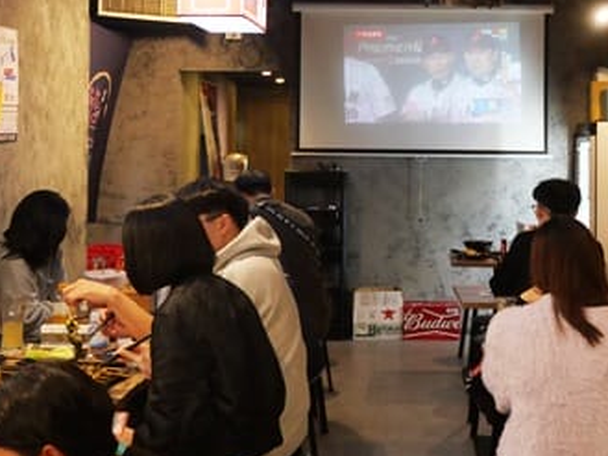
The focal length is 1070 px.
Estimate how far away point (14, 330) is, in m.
3.089
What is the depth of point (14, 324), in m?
3.089
